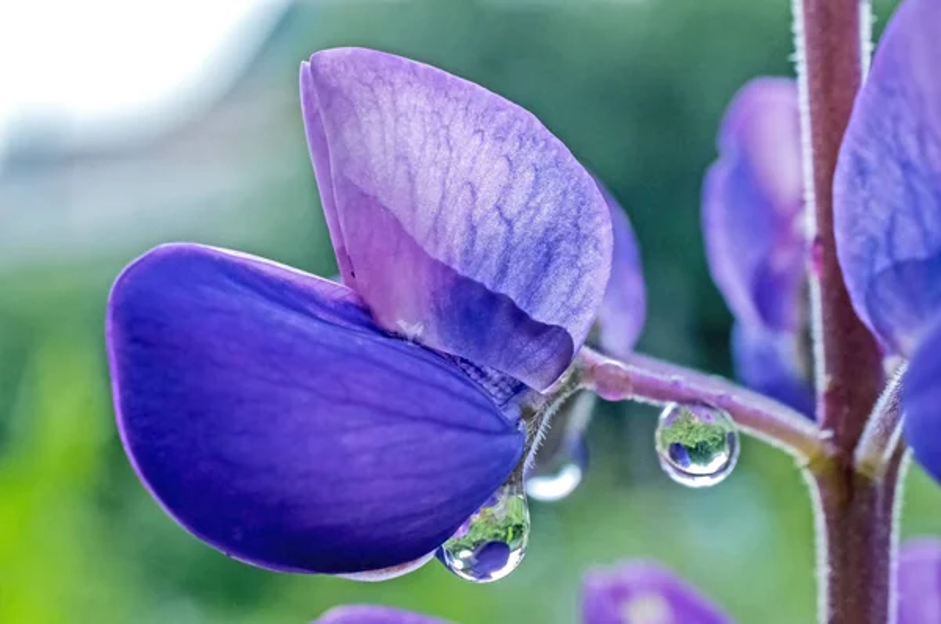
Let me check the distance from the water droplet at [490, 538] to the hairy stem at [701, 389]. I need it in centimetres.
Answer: about 0.9 cm
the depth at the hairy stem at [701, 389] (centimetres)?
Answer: about 7.3 cm
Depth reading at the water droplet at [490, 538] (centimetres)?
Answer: about 7.0 cm
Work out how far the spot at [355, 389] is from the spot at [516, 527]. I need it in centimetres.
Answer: about 0.8 cm
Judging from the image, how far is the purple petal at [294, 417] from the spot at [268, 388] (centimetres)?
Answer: about 0.1 cm
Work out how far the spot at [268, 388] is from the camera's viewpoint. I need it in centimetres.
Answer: about 6.4 cm
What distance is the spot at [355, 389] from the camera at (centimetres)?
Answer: about 6.5 cm
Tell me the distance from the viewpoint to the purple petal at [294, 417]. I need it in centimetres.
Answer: about 6.4 cm
